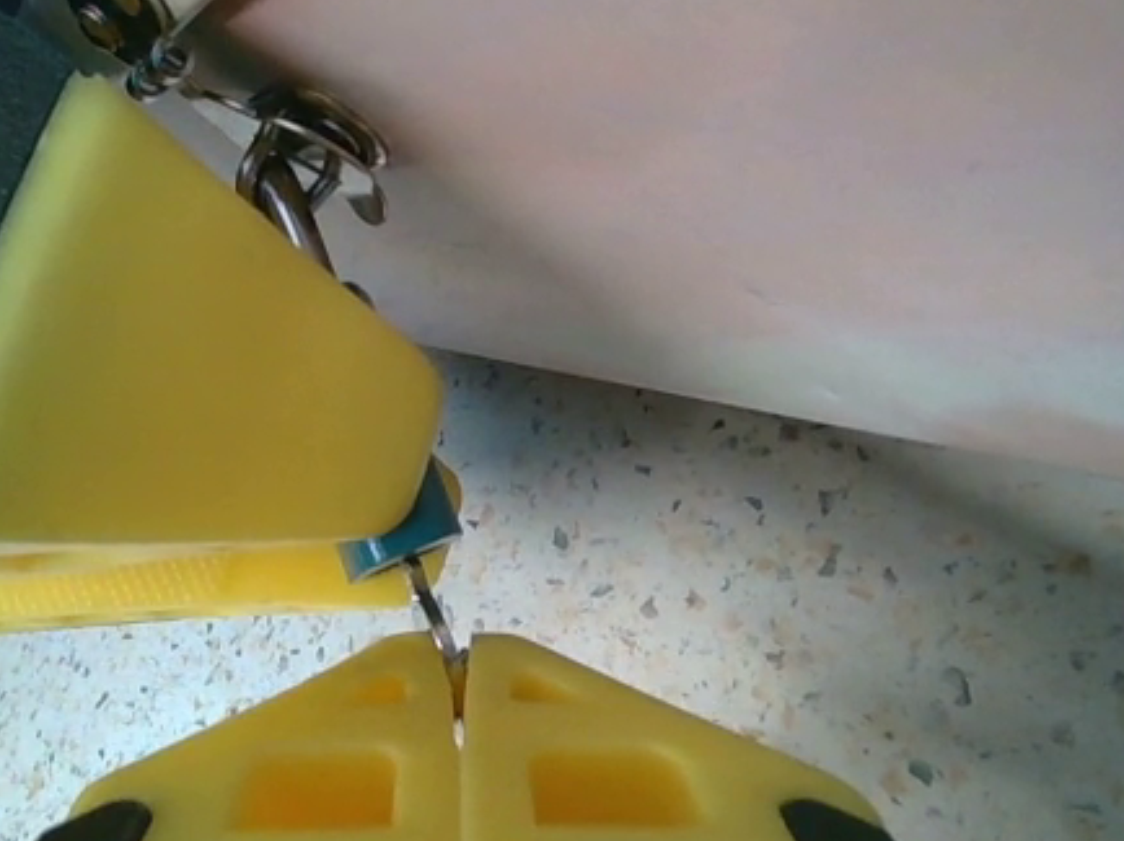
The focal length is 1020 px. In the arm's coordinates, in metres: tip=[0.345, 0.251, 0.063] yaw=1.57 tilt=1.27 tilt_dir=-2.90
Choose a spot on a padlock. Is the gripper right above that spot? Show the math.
Padlock: pixel (415, 524)
Where the gripper would land: (461, 691)
Gap right in the picture: about 0.007 m (measured parallel to the ground, though from here the point appears left of the landing spot)
Gap up in the picture: about 0.008 m
Picture right, in the arm's axes = (cos(yaw), sin(yaw)) = (cos(1.57), sin(1.57)) = (0.001, 1.000)
Picture up, in the arm's axes = (-sin(yaw), cos(yaw)) = (-1.000, 0.001)
Move = gap right * picture right + gap up * picture up = 0.007 * (0.001, 1.000) + 0.008 * (-1.000, 0.001) = (-0.008, 0.007) m
New position = tip + move = (0.345, 0.251) + (-0.008, 0.007) = (0.337, 0.258) m
Length of the move = sqrt((-0.008)^2 + 0.007^2) = 0.011 m
Lined up (within 0.02 m)? 0.011 < 0.02, so yes
